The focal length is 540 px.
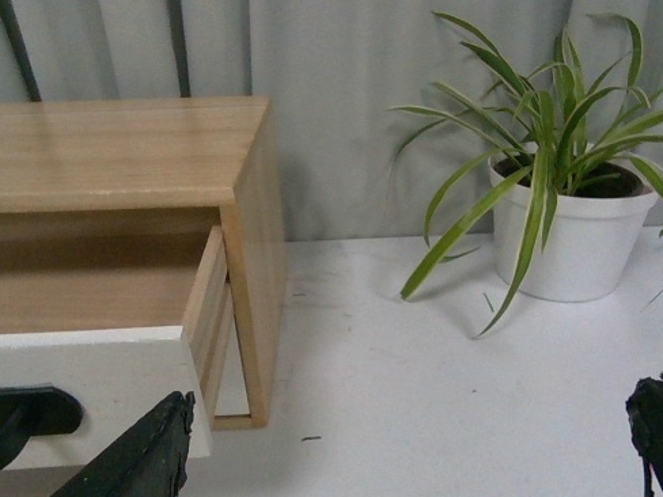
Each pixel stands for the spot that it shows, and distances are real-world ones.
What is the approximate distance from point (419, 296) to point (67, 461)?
1.359ft

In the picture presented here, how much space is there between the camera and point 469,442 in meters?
0.42

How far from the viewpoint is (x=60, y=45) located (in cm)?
58.0

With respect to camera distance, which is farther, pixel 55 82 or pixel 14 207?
pixel 55 82

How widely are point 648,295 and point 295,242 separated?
432mm

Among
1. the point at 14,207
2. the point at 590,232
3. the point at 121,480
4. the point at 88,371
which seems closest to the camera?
the point at 121,480

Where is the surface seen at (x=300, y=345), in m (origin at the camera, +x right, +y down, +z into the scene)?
(-0.030, 0.097, 0.538)

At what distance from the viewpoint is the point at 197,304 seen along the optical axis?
0.28m

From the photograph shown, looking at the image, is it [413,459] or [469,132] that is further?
[469,132]

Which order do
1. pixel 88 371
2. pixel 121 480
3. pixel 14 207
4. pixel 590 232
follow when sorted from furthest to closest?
pixel 590 232 → pixel 14 207 → pixel 88 371 → pixel 121 480

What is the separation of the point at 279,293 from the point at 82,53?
332 millimetres

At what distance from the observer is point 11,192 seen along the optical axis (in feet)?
1.12

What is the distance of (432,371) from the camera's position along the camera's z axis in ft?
1.62

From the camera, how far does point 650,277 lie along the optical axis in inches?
24.39

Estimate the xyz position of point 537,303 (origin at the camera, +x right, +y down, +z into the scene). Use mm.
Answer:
(226, 60, 585)

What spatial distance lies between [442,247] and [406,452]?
21.1 centimetres

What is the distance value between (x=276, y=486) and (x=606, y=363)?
12.74 inches

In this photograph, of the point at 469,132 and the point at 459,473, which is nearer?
the point at 459,473

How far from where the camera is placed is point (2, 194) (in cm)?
33.9

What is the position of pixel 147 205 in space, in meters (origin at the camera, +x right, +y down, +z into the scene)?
(-0.114, -0.026, 0.340)

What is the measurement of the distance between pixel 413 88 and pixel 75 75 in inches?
14.62

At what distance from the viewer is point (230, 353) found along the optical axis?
15.62 inches

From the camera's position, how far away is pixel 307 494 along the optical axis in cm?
38.3
